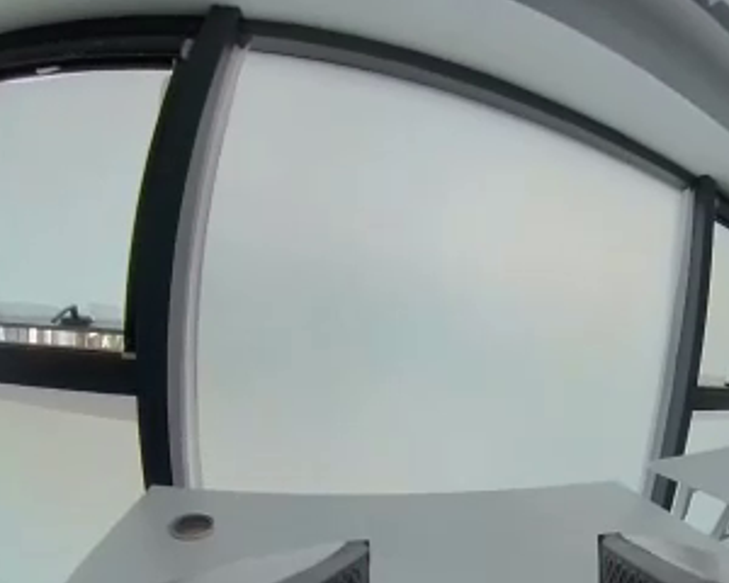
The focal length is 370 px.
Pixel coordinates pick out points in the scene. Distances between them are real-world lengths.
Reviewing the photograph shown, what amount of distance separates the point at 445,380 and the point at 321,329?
0.342 meters

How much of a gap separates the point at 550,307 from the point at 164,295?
0.972 meters

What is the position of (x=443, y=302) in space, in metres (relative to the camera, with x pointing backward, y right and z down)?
(-0.937, 0.200, 0.026)

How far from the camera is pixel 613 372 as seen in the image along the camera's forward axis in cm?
98.8

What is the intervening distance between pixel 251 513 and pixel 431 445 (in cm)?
55.7

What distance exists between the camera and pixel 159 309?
78.9 centimetres

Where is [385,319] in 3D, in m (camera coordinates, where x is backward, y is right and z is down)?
(-0.920, 0.049, 0.068)

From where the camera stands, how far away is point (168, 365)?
791mm

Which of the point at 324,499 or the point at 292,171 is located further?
the point at 292,171

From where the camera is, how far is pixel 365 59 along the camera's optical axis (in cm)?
91.1

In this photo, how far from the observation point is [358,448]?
898mm

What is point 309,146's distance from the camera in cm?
92.1

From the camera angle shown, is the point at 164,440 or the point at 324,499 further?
the point at 164,440

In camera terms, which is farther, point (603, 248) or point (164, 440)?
point (603, 248)

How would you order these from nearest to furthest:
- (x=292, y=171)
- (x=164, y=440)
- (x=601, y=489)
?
(x=601, y=489)
(x=164, y=440)
(x=292, y=171)

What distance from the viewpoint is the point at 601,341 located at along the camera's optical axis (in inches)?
38.76

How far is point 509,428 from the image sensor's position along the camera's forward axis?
0.941m

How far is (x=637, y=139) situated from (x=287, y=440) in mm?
1374

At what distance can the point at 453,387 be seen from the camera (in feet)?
3.051

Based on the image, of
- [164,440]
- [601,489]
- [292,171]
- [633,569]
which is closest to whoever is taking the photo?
[633,569]

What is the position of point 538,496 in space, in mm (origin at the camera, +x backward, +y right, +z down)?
(-536, 297, 370)

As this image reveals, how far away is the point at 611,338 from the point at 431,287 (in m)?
0.634

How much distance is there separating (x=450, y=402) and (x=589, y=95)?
3.098 ft
